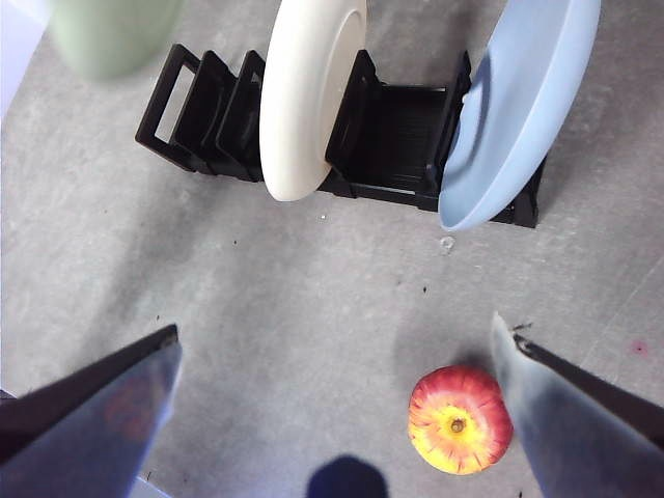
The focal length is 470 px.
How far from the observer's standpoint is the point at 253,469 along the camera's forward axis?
1.387 feet

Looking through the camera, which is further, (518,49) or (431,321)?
(431,321)

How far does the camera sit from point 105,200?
0.617 metres

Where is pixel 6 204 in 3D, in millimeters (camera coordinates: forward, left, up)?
(710, 505, 65)

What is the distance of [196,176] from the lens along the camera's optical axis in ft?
1.836

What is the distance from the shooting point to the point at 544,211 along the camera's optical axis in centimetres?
38.2

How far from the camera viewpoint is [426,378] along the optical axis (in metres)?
0.329

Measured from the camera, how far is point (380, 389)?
15.61 inches

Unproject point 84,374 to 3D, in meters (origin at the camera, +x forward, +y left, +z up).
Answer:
(0.096, 0.052, -0.026)

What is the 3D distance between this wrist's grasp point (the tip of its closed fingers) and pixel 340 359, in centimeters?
29.3

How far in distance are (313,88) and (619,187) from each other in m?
0.245

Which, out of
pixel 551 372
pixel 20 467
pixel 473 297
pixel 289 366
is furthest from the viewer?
pixel 289 366

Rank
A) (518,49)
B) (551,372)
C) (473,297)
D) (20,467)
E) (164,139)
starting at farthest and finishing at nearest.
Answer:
(164,139) → (473,297) → (518,49) → (551,372) → (20,467)

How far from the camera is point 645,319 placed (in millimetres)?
332

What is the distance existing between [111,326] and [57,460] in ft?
1.707

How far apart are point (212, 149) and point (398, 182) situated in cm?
22.7

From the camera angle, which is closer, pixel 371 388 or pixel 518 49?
pixel 518 49

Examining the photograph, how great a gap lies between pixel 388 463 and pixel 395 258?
0.559 ft

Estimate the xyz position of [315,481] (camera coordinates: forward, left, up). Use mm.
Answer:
(397, 21, -198)

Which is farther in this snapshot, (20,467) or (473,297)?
(473,297)

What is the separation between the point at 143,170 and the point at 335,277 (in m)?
0.320

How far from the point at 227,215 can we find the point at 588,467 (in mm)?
471

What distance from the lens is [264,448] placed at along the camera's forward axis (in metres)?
0.424

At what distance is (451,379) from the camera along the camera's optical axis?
0.317 meters

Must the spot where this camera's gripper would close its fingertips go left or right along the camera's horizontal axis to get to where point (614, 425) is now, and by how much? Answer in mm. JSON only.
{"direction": "right", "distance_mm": 50}

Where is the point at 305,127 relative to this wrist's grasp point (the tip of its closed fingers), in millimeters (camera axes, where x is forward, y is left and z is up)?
(191, 24, 110)

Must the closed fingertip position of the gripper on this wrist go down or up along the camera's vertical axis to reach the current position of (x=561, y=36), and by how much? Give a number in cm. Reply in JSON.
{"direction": "up", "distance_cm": 12.5}
